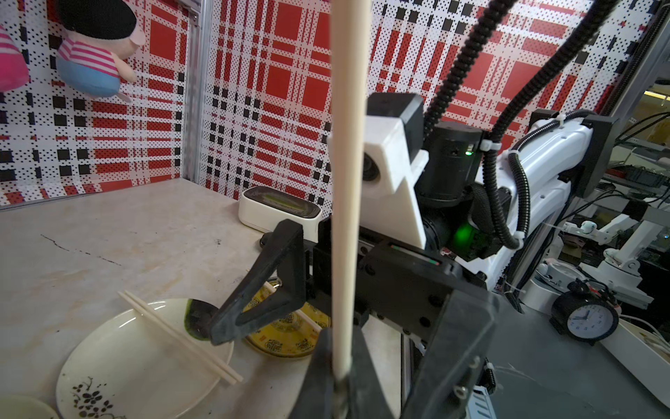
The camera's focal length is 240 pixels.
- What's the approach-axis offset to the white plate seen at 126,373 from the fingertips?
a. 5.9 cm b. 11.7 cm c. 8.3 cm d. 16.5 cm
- c. 8.3 cm
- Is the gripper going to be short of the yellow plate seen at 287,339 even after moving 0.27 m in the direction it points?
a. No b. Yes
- a. No
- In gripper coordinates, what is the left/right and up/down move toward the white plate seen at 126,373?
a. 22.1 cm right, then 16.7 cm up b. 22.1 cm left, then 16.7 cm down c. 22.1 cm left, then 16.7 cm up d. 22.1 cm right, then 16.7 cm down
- b. 22.1 cm left, then 16.7 cm down
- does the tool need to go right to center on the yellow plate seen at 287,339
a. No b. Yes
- a. No
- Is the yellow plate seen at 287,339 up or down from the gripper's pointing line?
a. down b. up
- a. down
